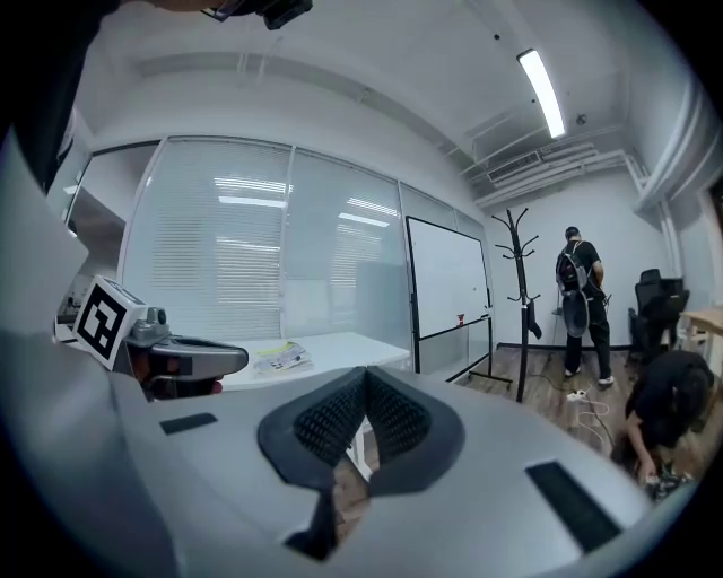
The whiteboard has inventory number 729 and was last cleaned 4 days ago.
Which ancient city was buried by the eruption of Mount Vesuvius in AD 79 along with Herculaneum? Pompeii
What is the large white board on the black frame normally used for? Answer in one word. Writing
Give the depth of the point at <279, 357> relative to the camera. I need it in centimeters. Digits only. 55.6
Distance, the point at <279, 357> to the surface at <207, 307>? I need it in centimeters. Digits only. 66.4
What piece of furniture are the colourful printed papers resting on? The colourful printed papers are on the white table.
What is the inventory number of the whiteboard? The whiteboard's inventory number is 729.
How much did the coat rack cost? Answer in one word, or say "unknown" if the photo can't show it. Unknown
